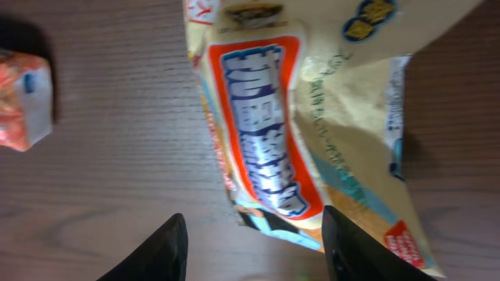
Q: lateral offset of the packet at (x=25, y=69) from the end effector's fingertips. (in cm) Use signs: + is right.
-11.9
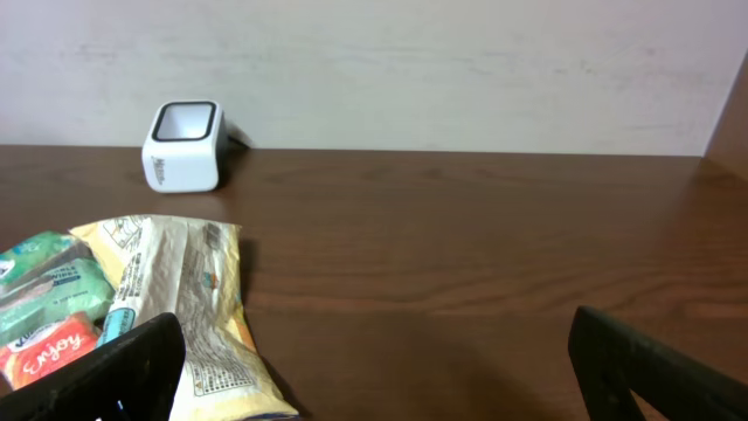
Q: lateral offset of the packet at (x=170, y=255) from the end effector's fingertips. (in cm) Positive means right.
-14.2
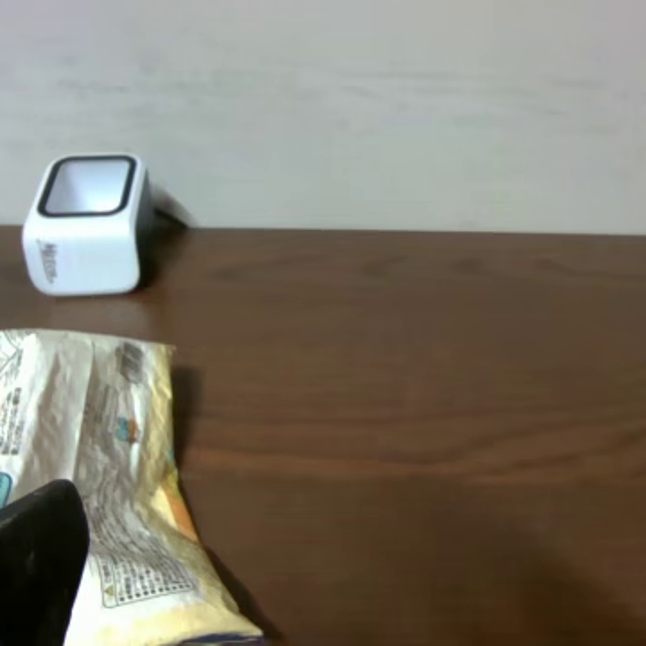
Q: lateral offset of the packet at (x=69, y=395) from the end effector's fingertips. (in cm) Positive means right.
-14.1
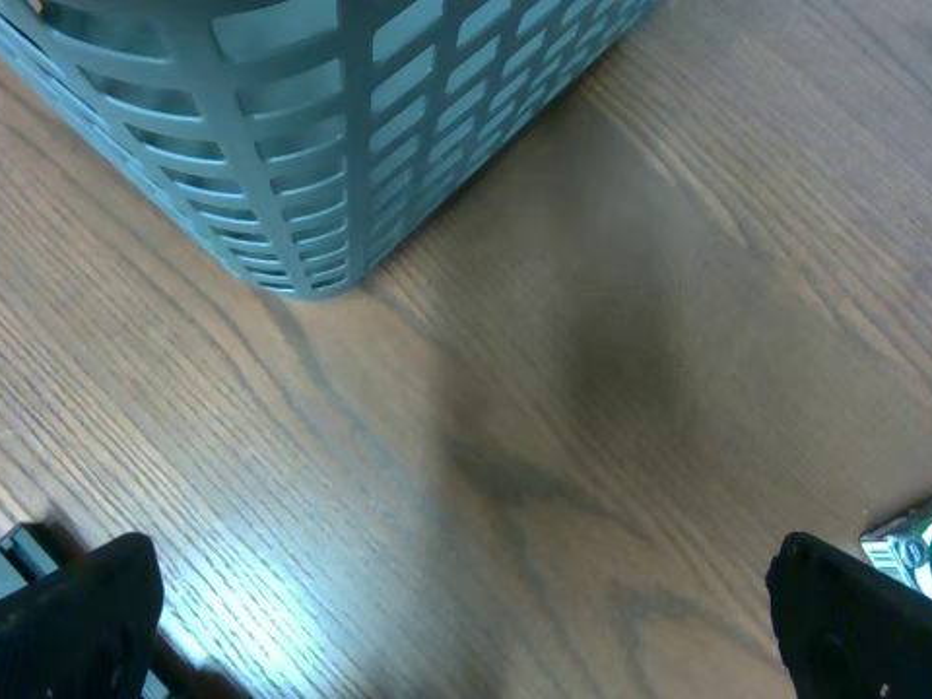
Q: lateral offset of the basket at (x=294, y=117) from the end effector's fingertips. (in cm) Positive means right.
-4.4
